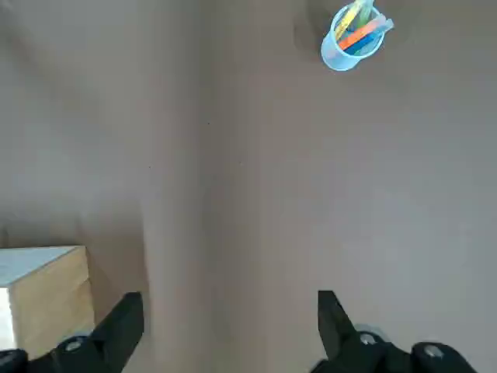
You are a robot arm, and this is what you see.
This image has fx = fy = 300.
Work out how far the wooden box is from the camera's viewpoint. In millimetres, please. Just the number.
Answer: 532
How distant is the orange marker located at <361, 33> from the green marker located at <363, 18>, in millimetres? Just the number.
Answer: 22
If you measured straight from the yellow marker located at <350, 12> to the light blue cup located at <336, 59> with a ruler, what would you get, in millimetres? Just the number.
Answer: 80
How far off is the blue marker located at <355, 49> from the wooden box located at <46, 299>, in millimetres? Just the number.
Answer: 717
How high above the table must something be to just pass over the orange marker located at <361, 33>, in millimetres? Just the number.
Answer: 110
